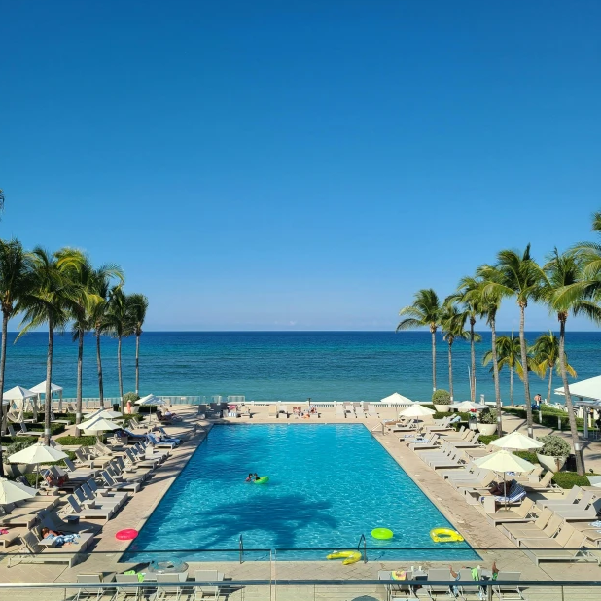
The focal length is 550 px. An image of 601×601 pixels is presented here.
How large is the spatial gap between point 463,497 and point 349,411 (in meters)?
19.2

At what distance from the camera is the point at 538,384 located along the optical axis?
2754 inches

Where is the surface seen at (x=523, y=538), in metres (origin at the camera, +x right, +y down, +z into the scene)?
(5.47, 5.84, 13.50)

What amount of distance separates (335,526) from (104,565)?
6.56m

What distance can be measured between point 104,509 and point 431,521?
932cm

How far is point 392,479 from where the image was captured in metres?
20.4

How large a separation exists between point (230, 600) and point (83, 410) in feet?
105

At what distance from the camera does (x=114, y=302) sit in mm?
37277

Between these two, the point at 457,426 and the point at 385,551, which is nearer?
the point at 385,551

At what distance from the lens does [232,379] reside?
7881 cm

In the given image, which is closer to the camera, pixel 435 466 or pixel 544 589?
pixel 544 589

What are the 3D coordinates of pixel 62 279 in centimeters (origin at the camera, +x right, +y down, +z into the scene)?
(-998, -87, 2308)

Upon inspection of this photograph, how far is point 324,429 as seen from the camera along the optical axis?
105 ft

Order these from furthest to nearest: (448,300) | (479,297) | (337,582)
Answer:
(448,300)
(479,297)
(337,582)

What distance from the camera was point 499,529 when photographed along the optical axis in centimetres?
1444

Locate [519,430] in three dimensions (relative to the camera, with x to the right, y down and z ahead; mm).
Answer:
(11057, 6556, 27793)

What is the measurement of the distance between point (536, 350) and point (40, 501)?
3486 centimetres

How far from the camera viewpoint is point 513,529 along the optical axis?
46.6 ft

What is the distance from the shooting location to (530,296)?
2465 cm

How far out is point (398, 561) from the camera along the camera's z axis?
1047 cm

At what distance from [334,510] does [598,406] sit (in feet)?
42.4

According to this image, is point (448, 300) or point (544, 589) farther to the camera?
point (448, 300)

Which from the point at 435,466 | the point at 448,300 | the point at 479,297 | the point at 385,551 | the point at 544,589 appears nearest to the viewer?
the point at 544,589
